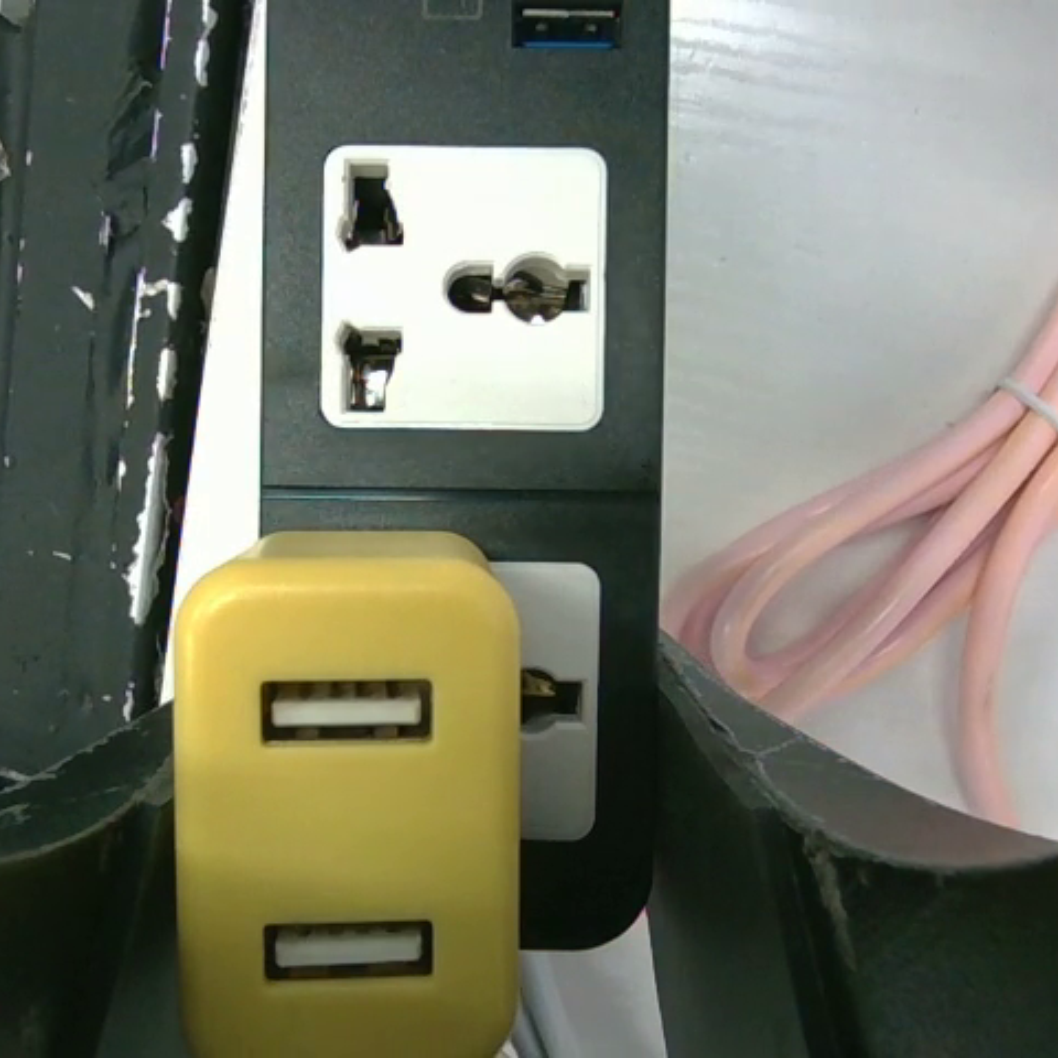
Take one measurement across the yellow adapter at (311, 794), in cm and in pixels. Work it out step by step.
Physical size: about 2.5 cm
Edge pixels: (177, 794), (519, 794)
Size in the image = 519 - 177 = 342 px
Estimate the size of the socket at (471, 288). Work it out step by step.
Physical size: about 3.3 cm
Edge pixels: (321, 286), (603, 290)
Size in the image = sqrt((603 - 321)^2 + (290 - 286)^2) = 282 px
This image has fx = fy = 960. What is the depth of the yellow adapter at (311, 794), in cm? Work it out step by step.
Depth = focal length * physical size / size in the image = 960 * 2.5 / 342 = 7.0 cm
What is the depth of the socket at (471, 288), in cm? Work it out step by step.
Depth = focal length * physical size / size in the image = 960 * 3.3 / 282 = 11.2 cm
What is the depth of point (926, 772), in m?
0.21
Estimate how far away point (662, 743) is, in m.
0.11
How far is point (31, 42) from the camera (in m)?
0.20
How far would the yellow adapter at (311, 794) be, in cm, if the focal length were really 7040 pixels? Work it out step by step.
Depth = focal length * physical size / size in the image = 7040 * 2.5 / 342 = 51.5 cm
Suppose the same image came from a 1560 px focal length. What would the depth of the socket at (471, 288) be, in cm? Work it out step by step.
Depth = focal length * physical size / size in the image = 1560 * 3.3 / 282 = 18.3 cm
